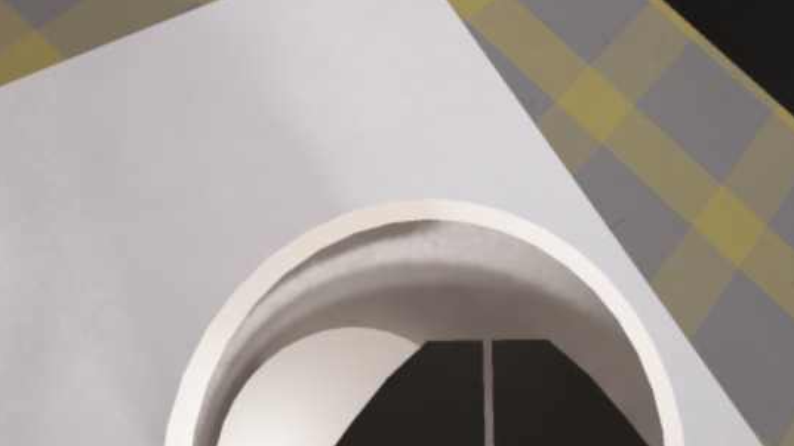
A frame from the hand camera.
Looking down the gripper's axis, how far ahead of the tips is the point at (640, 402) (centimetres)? Roughly 1.2 cm.
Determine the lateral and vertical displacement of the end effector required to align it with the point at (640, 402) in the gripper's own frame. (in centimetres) Adjust 2.3 cm right and 1.3 cm down.
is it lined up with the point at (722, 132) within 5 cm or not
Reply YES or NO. NO
